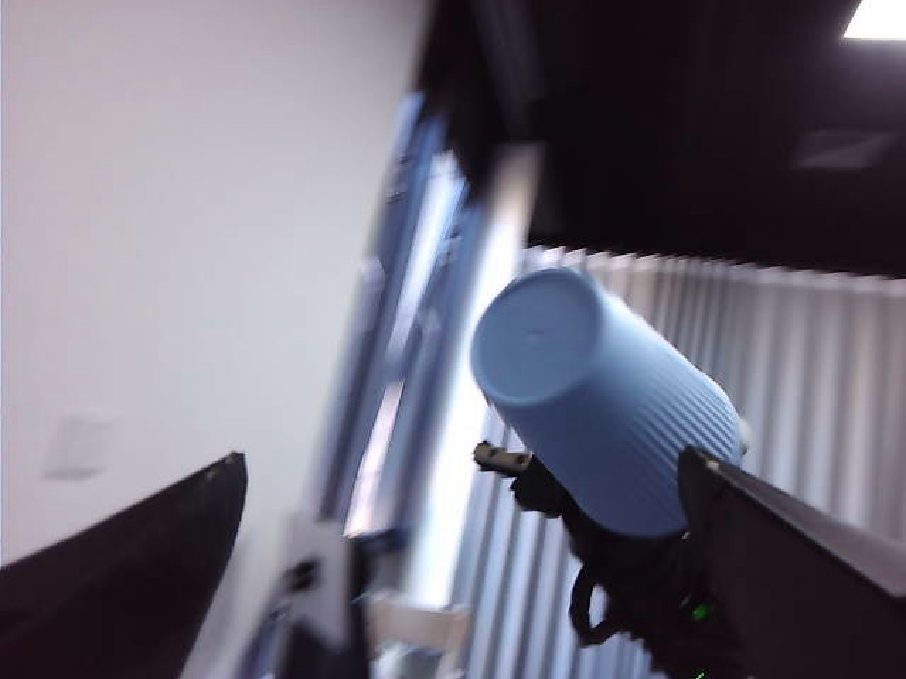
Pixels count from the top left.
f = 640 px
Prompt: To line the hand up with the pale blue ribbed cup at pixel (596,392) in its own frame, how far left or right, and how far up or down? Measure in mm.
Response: Right by 51 millimetres and down by 33 millimetres.

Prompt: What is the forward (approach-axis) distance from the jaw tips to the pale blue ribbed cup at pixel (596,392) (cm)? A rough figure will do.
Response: 11 centimetres.

